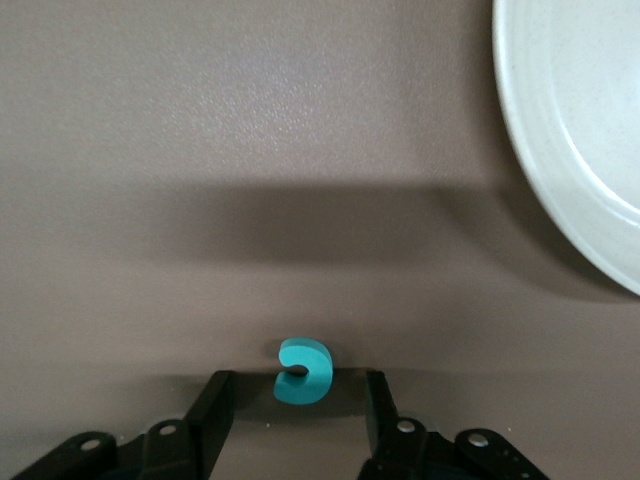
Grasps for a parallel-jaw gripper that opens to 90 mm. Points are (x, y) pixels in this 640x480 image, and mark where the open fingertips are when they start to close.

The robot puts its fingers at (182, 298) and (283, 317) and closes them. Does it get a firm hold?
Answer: No

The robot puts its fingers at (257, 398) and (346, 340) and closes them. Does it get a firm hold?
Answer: Yes

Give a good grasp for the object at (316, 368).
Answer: [[248, 362], [358, 376]]

